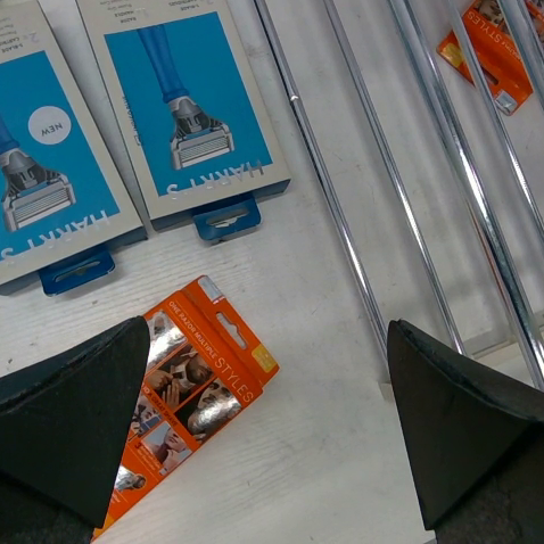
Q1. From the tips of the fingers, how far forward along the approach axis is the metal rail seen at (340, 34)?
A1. About 33.9cm, forward only.

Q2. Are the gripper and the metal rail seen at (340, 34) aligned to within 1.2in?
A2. No

